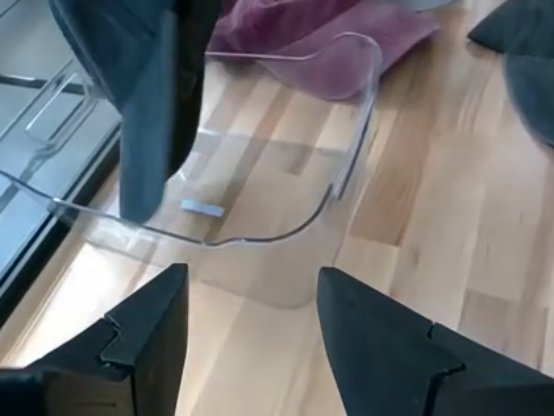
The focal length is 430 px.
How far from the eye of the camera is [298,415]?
25.7cm

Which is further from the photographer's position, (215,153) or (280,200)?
(215,153)

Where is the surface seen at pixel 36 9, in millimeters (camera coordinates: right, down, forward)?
(-1574, -1302, 2617)

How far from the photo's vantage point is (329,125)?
393 millimetres

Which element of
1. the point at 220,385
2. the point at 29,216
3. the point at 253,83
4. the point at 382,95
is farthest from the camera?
the point at 29,216

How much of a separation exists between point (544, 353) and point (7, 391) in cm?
29.2

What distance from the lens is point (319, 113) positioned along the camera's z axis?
0.404 metres

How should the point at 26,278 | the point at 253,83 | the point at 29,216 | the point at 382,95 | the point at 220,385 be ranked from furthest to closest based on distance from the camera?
the point at 29,216, the point at 253,83, the point at 382,95, the point at 26,278, the point at 220,385

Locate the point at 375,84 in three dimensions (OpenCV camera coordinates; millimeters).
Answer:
(86, -110, 394)

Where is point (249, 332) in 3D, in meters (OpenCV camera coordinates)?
(-0.020, 0.086, 0.292)

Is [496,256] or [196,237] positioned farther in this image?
[196,237]

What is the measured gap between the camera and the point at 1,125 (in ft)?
6.338

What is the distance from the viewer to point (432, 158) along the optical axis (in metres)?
0.352

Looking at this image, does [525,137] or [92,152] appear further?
[92,152]

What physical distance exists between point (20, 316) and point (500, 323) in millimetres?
353

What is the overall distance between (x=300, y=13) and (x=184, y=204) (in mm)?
207

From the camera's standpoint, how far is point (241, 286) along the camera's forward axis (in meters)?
0.313

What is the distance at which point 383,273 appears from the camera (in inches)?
11.90

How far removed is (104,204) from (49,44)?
243.0 cm

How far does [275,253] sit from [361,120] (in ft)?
0.486

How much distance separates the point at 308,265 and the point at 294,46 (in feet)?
0.718

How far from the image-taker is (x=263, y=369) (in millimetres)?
276

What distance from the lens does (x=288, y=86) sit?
1.429ft
